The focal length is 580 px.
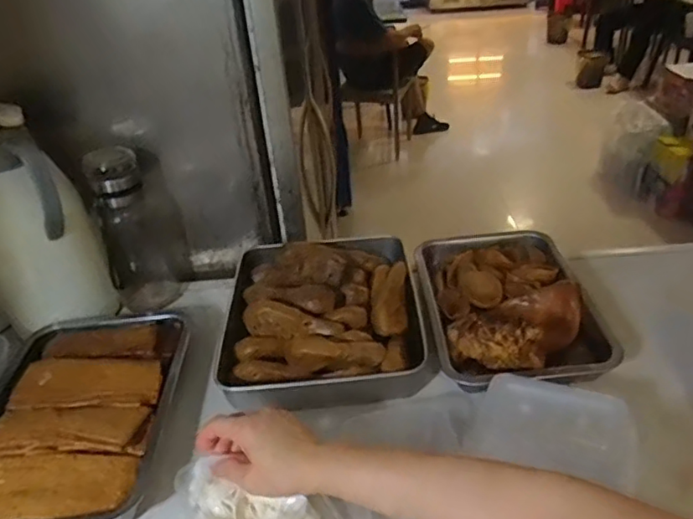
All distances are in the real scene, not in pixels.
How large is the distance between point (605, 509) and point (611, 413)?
218mm

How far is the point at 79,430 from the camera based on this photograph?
60.2 cm

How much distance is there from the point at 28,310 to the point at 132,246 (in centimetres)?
15.3

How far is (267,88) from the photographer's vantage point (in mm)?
778

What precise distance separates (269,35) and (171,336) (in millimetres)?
401

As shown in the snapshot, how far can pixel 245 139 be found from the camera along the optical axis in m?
0.81

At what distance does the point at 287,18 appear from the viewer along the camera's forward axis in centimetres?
199.3

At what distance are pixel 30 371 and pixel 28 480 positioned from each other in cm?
14.6

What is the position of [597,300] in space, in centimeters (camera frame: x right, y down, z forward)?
(34.9, 5.8, 78.9)

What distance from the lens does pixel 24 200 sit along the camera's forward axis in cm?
73.3

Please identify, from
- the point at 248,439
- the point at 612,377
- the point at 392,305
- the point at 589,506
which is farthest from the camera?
the point at 392,305

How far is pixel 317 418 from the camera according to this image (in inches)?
26.54

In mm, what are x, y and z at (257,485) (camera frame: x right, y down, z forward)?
(-75, 192, 502)

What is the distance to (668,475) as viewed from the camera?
59.9cm

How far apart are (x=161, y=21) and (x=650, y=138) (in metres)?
2.32

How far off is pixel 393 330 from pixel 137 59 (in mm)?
494

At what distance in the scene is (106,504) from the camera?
574 mm

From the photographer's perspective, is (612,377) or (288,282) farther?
(288,282)

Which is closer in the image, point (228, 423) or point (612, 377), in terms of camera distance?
point (228, 423)

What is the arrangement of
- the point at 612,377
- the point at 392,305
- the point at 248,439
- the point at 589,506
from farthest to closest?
the point at 392,305, the point at 612,377, the point at 248,439, the point at 589,506

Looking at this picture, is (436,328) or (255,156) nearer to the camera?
(436,328)

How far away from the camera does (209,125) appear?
2.715 ft

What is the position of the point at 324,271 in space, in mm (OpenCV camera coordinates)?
(-29, 16, 792)
